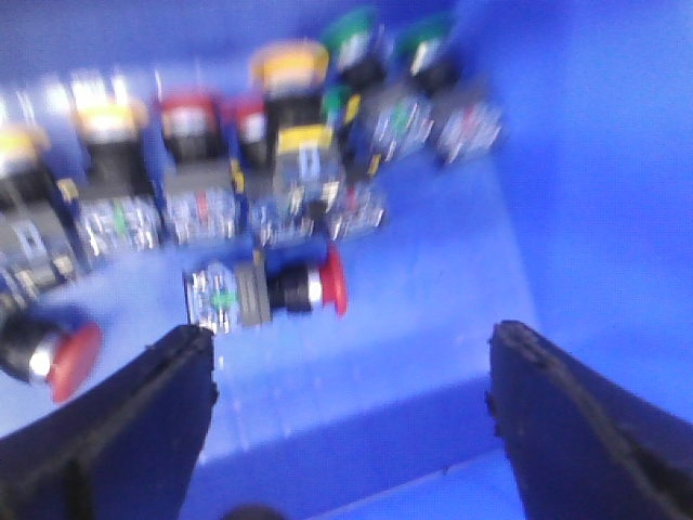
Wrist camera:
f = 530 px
Prompt: Please report how much more distance separates the camera from the surface at (487,333) than from the surface at (607,347).
A: 2.3 cm
B: 8.2 cm
C: 4.4 cm
Response: C

Prompt: I'd like the distance from the camera to the surface at (245,182).
A: 26.2 cm
B: 13.2 cm
C: 18.6 cm
D: 36.8 cm
Response: A

Prompt: Estimate depth: the surface at (125,150).
A: 24.7 cm
B: 14.8 cm
Response: A

